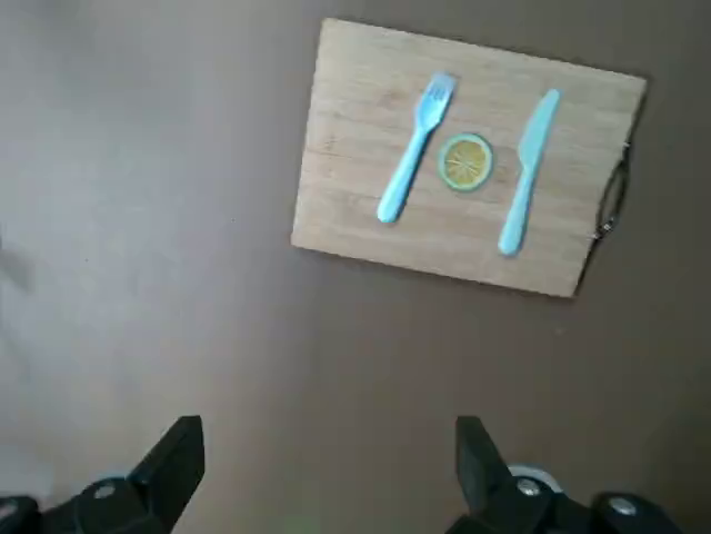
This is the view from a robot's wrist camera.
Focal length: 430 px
The camera sees the spot at (3, 292) at a depth of 56.0 cm.
Measured in 3D, the distance from the spot at (686, 379) to the spot at (68, 88) is 82.5 cm.
The vector from the spot at (3, 292) to the spot at (108, 96) has a length of 30.0 cm.
The distance from the camera to the spot at (624, 248) is 50.2 cm.
The spot at (108, 96) appears at a camera distance of 48.5 cm.
From the viewpoint of this photo, the spot at (686, 379) is 54.3 cm away.
The distance between the camera and the spot at (681, 209) comes out to 48.5 cm.
The spot at (624, 248) and the spot at (681, 209) sit about 7.2 cm from each other.
